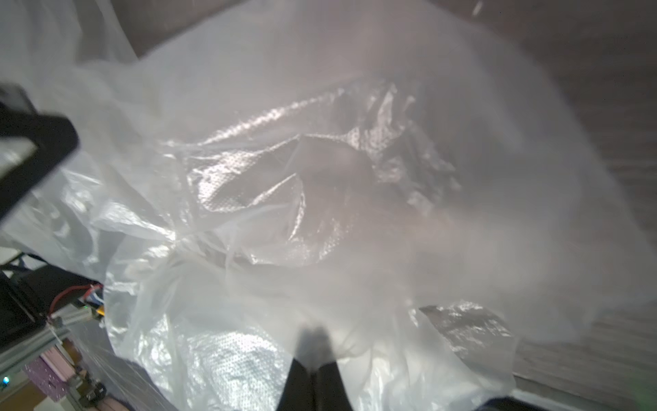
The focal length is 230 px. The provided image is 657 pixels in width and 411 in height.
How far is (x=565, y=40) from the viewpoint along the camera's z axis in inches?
3.45

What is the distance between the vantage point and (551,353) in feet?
0.435

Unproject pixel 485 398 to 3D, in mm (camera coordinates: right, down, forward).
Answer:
(123, 129, 166)

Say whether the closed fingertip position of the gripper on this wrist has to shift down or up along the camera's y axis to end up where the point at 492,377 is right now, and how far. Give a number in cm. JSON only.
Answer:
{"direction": "down", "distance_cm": 5.6}

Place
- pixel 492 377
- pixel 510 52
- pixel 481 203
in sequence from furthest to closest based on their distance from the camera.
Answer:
pixel 492 377
pixel 481 203
pixel 510 52

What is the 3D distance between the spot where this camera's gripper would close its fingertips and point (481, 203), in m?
0.100

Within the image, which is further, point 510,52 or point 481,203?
point 481,203

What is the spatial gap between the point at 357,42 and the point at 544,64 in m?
0.076

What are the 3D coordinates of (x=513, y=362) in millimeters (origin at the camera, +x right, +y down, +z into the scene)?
(124, 91, 144)

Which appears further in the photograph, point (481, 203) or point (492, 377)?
point (492, 377)

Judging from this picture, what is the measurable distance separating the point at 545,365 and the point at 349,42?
0.202 metres

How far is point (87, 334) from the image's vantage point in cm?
51.5

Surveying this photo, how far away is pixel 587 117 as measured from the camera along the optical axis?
92 millimetres

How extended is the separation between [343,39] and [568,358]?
0.201m

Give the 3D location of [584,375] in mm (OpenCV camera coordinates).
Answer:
(152, 89, 130)

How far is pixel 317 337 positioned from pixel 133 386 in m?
0.686

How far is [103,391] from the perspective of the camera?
2.086 ft

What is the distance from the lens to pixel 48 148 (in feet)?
0.322

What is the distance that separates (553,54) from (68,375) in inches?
43.20

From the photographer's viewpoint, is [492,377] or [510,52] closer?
[510,52]

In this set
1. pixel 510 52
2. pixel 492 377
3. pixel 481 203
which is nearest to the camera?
pixel 510 52

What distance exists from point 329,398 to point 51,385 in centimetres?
107.3

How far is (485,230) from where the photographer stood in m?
0.119

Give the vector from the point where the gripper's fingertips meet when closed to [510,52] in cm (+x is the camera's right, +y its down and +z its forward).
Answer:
(7.9, -11.0, -0.1)

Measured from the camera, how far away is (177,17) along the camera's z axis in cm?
13.1

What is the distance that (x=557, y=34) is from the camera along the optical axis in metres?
0.088
